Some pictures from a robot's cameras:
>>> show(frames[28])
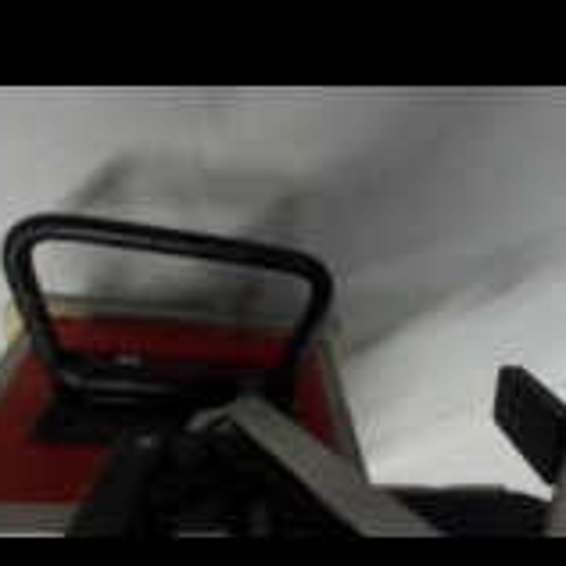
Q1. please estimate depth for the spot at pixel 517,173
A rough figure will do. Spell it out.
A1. eighteen centimetres

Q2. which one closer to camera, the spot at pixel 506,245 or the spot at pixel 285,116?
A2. the spot at pixel 285,116

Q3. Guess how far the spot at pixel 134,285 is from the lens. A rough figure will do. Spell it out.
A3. twenty centimetres

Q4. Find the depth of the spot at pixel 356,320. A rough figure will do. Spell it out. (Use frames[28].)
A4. twenty-one centimetres

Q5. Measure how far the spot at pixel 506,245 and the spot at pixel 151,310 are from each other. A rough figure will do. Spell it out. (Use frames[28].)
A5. seventeen centimetres

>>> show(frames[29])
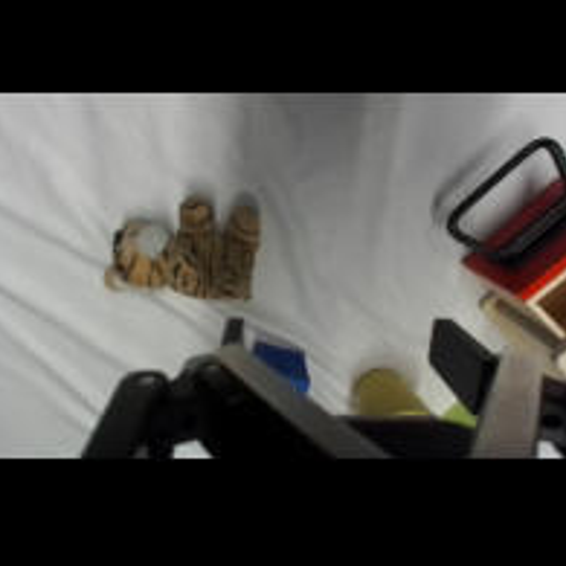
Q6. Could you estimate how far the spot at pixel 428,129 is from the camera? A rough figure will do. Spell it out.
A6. thirty-two centimetres

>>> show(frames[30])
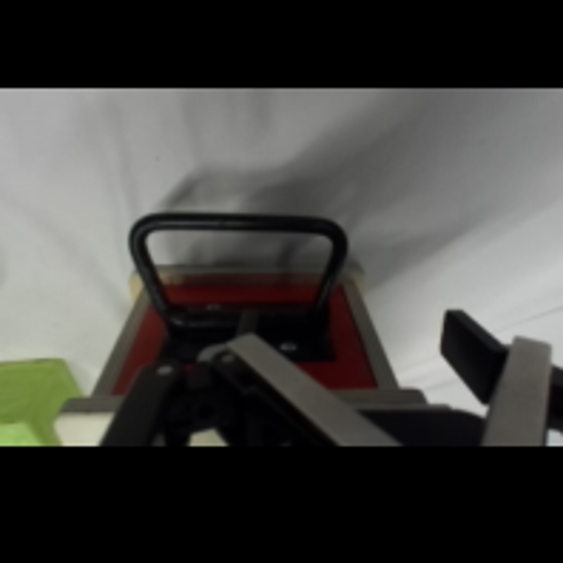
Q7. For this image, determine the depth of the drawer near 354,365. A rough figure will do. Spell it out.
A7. seventeen centimetres

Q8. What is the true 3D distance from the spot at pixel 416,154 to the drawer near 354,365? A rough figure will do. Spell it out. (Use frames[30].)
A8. twelve centimetres

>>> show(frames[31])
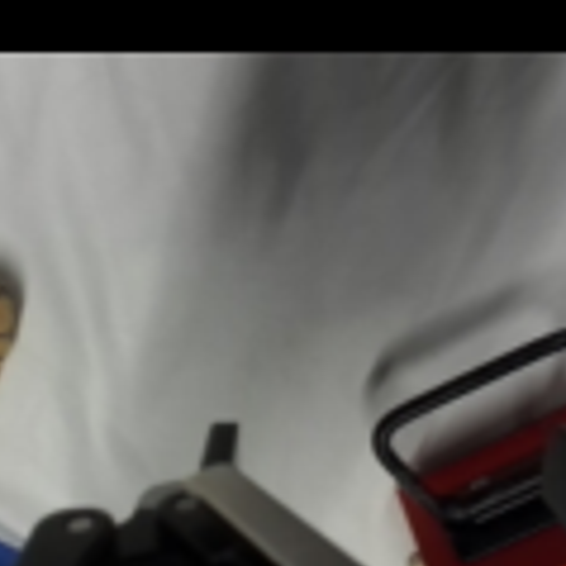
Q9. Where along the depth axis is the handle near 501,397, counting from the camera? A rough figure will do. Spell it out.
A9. twenty-nine centimetres

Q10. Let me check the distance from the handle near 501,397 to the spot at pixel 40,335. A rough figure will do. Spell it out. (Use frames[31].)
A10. twenty-three centimetres

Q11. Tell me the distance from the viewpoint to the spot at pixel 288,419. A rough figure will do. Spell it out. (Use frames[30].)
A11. nine centimetres

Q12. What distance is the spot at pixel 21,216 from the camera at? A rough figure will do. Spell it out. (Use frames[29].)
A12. thirty-two centimetres

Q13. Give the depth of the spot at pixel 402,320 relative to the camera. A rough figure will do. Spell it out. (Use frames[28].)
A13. twenty-two centimetres

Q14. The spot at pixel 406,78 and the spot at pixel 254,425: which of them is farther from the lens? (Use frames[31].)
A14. the spot at pixel 254,425

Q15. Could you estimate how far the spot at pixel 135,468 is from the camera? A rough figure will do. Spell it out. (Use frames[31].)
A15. twenty-nine centimetres

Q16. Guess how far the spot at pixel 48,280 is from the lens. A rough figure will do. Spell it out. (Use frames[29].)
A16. thirty-five centimetres

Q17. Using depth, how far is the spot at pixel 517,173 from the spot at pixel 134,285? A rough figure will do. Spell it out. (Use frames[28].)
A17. seventeen centimetres

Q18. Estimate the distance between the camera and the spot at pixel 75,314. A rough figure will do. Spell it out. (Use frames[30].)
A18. twenty-four centimetres

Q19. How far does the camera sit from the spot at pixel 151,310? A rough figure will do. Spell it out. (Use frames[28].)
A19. twenty centimetres

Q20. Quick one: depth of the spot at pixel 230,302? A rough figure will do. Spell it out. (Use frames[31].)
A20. twenty-seven centimetres

